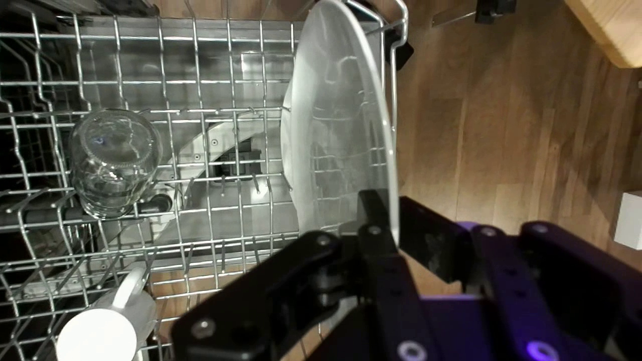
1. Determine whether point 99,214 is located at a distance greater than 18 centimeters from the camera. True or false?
true
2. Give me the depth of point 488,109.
I'd estimate 1.228 meters.
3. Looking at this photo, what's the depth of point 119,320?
The camera is 0.423 meters from point 119,320.
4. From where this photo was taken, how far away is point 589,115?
The camera is 1.313 meters from point 589,115.
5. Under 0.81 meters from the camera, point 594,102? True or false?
false
